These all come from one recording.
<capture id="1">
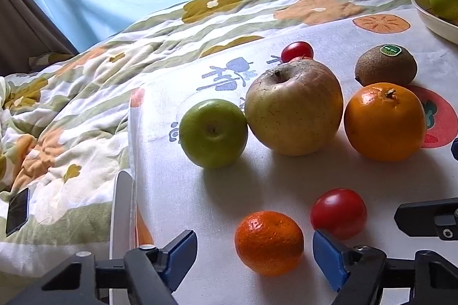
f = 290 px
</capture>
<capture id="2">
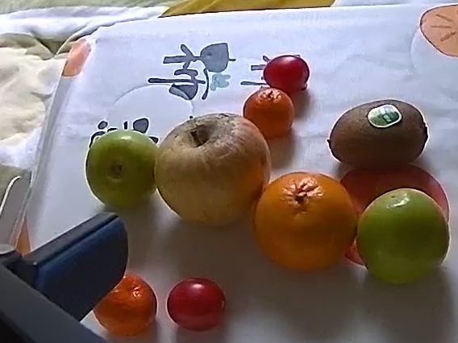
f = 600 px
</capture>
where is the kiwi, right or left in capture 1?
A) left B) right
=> B
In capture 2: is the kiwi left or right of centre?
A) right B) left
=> A
